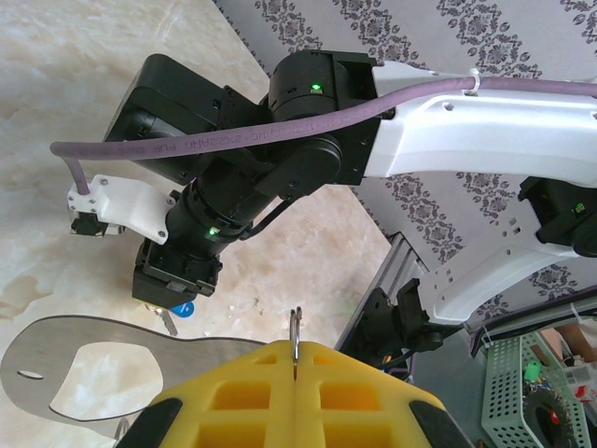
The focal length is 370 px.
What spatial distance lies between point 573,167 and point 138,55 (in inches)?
21.35

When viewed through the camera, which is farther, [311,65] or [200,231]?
[200,231]

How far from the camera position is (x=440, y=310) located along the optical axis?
44.9 cm

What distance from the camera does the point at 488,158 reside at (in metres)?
0.24

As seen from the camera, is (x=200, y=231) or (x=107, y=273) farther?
(x=107, y=273)

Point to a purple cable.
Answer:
(233, 139)

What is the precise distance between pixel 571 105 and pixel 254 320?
1.216 ft

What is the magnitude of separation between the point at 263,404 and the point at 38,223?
0.35 m

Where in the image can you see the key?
(183, 309)

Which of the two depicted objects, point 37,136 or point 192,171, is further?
point 37,136

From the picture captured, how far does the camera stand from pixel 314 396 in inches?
2.60

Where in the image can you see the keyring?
[296, 325]

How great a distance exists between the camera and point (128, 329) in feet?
1.15

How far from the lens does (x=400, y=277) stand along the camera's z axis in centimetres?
74.5

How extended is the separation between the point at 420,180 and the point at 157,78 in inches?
25.93

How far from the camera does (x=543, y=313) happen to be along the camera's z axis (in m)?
0.74

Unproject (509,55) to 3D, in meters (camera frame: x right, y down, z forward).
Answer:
(0.367, -0.289, 0.612)

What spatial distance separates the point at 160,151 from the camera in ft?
0.64

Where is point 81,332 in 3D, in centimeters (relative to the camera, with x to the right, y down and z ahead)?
(-18.7, 9.3, 32.2)

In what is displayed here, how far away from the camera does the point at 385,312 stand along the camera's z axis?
55.6 cm
